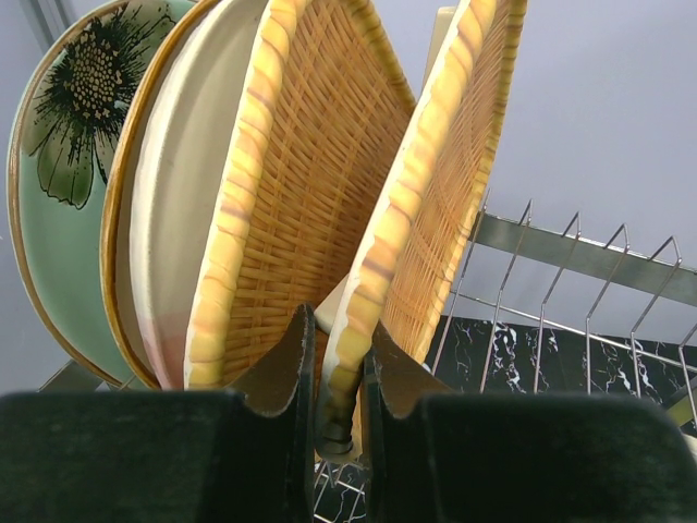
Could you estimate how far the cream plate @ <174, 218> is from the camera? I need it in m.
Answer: 0.123 m
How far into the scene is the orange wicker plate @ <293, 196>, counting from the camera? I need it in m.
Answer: 0.170 m
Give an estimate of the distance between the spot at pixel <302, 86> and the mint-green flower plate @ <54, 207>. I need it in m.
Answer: 0.105 m
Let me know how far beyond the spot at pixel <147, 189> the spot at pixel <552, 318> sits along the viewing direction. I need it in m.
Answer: 0.572 m
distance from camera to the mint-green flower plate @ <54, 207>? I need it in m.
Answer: 0.161 m
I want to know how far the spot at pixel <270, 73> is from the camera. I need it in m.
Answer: 0.124 m
